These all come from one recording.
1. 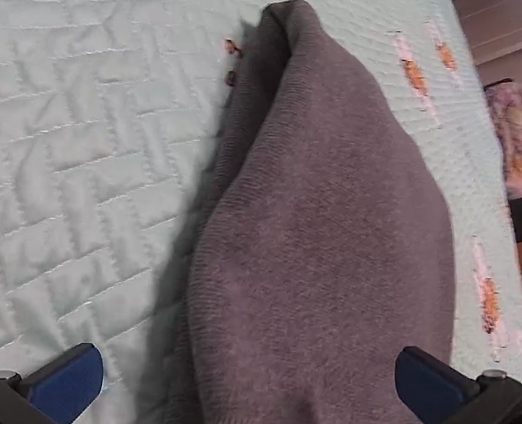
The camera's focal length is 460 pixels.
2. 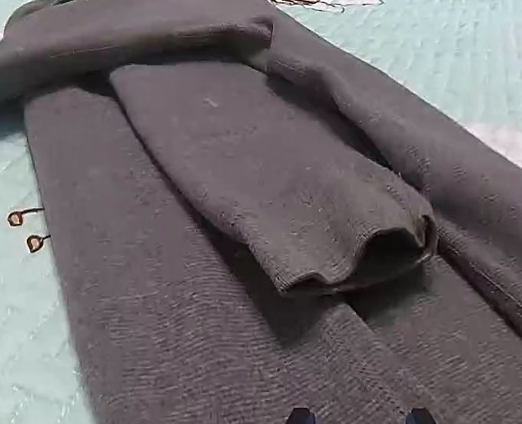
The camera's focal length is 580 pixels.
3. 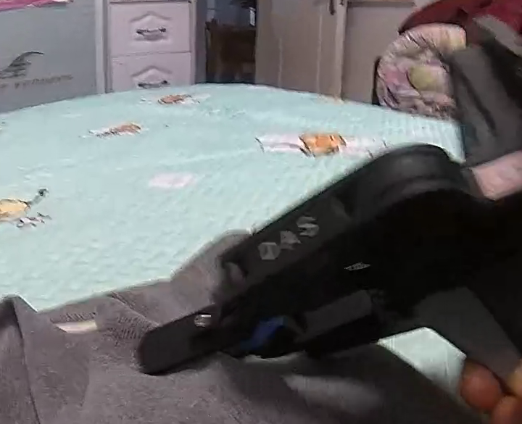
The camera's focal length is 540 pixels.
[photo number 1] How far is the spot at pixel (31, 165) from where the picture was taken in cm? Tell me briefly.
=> Looks like 13.1 centimetres.
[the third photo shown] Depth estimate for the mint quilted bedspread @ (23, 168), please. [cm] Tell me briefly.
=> 68.1 centimetres or so.
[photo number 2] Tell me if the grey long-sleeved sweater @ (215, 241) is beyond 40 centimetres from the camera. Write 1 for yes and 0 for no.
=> 0
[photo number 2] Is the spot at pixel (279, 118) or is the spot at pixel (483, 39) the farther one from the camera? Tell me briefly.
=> It's the spot at pixel (483, 39).
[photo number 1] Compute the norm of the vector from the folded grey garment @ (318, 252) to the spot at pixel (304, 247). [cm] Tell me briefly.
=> Roughly 0.9 centimetres.
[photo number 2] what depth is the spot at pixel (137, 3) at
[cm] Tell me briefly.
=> It's 39.9 centimetres away.
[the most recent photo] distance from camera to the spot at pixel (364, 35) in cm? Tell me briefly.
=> Approximately 252.7 centimetres.
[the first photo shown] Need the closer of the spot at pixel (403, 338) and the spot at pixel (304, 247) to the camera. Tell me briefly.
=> The spot at pixel (304, 247) is in front.
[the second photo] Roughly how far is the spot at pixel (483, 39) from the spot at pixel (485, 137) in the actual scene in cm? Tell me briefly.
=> 21.9 centimetres or so.
